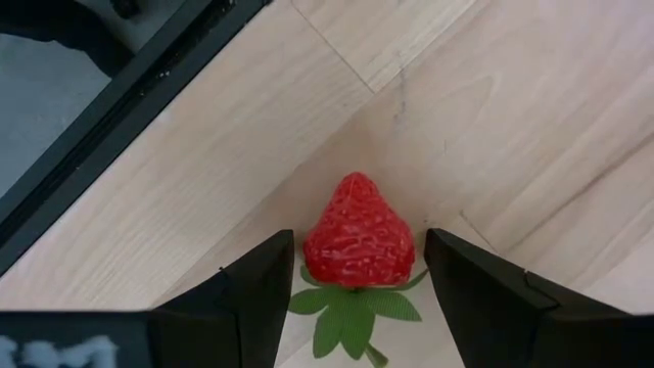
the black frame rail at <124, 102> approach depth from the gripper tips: 0.6 inches
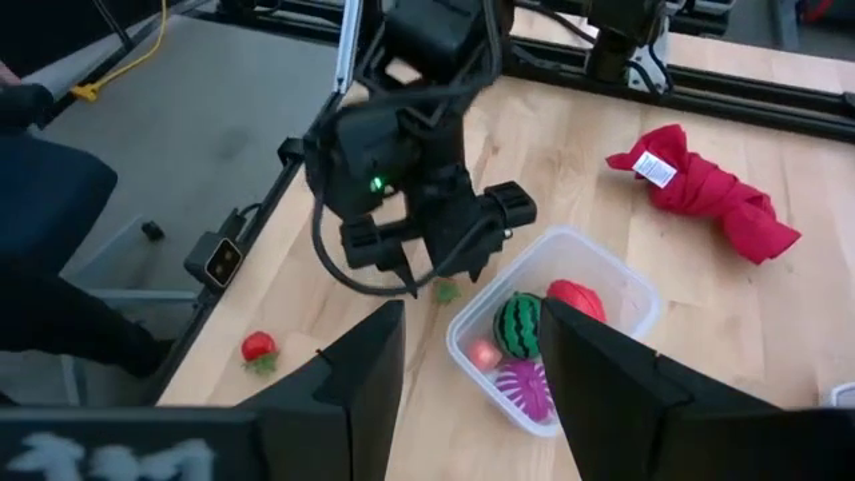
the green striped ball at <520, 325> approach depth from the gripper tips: 9.6 inches
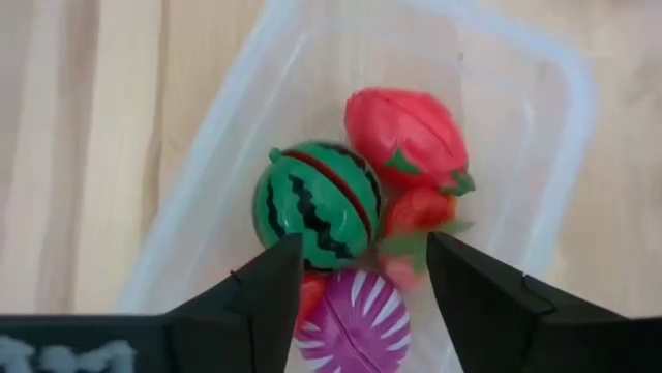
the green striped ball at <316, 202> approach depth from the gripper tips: 1.2 inches
